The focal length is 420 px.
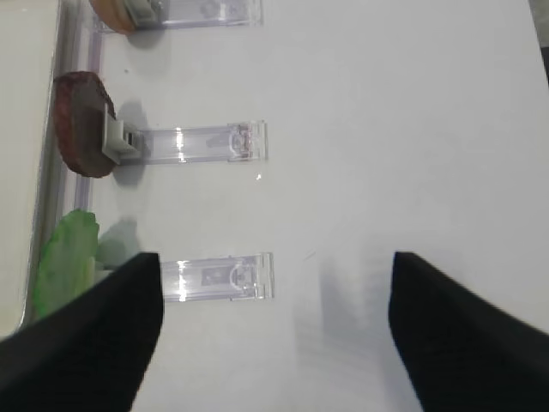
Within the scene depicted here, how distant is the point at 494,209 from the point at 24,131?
446mm

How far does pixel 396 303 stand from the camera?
0.116m

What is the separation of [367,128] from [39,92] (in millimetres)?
327

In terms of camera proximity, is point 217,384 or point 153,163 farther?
point 153,163

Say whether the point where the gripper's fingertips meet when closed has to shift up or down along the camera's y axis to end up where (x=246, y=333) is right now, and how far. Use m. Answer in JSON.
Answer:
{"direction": "down", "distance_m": 0.093}

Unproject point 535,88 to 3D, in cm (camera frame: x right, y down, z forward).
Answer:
(24.4, -9.8, 39.9)

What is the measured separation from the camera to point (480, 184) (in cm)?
37.8

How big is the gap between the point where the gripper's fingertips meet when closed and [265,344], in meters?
0.250

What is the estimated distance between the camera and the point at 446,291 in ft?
0.305

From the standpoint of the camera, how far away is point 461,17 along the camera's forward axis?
42.2cm

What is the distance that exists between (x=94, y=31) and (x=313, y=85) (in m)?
0.235

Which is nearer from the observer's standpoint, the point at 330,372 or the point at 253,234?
the point at 330,372

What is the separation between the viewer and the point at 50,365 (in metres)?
0.065

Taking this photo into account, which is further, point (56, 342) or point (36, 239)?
point (36, 239)

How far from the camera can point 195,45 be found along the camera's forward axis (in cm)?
42.9

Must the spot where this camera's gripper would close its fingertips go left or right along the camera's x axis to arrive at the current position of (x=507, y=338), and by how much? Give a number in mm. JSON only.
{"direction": "right", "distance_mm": 41}

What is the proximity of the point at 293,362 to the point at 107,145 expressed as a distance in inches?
9.48

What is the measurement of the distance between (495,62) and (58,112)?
0.390 metres

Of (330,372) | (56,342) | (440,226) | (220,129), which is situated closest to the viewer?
(56,342)

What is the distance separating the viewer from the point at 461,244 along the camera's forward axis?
365mm

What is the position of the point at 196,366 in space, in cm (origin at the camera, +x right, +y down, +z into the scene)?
(-6.7, 14.4, 34.8)

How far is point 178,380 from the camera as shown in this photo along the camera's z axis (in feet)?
1.135

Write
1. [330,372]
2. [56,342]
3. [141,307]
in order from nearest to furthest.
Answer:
[56,342] < [141,307] < [330,372]

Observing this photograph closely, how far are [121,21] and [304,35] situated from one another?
17.5 centimetres

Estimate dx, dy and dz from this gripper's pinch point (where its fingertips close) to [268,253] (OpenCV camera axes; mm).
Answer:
(-8, 29, 248)

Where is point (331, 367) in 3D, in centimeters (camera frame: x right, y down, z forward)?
(4.4, 14.3, 34.3)

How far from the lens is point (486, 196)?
1.231 ft
